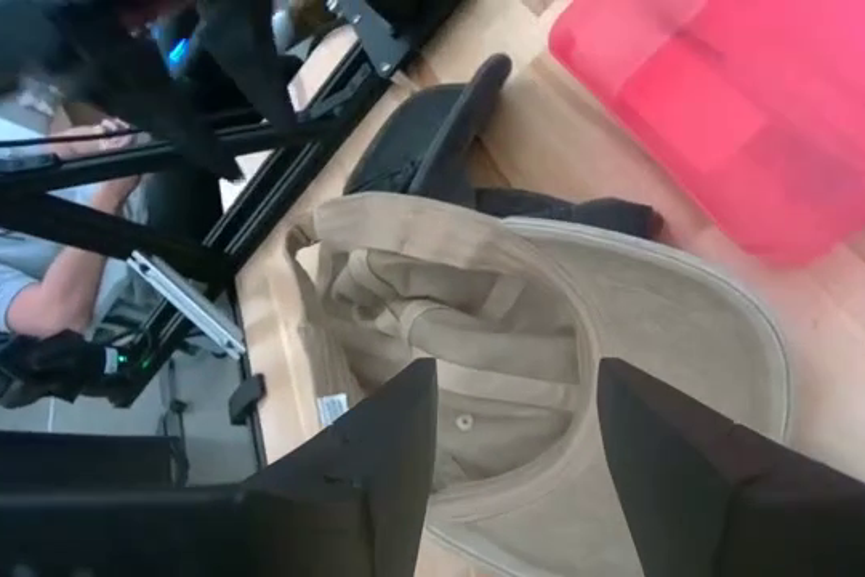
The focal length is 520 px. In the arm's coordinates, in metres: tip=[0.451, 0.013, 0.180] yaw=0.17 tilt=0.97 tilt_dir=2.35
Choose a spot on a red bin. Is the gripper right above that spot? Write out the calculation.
Red bin: pixel (782, 111)
Spot straight below the gripper: (748, 446)
Error right in the image: about 0.048 m
Error up in the image: about 0.167 m
Image right, in the arm's axes = (cos(yaw), sin(yaw)) = (cos(0.17), sin(0.17)) = (0.986, 0.169)
Image up, in the arm's axes = (-sin(yaw), cos(yaw)) = (-0.169, 0.986)
Move = error right * image right + error up * image up = 0.048 * (0.986, 0.169) + 0.167 * (-0.169, 0.986) = (0.019, 0.173) m
New position = tip + move = (0.451, 0.013) + (0.019, 0.173) = (0.470, 0.186) m
Length of the move = sqrt(0.019^2 + 0.173^2) = 0.174 m
Lined up (within 0.02 m)? 0.174 >= 0.02, so no
